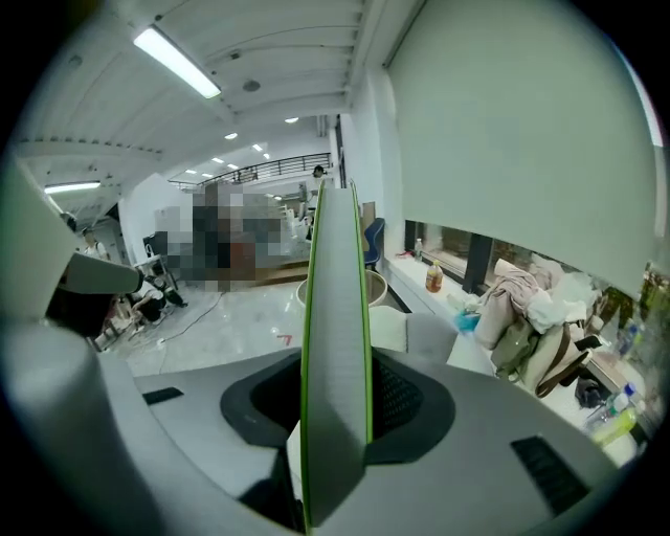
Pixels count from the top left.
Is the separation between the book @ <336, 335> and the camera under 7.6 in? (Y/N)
Y.
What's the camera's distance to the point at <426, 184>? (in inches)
Depth: 42.4 in.
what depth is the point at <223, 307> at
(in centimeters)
Somewhere near 182.3 cm.
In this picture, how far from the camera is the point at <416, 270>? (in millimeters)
1291 mm from the camera.
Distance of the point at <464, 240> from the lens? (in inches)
That's 46.3 in.
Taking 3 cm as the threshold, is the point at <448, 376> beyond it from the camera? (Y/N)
Y.
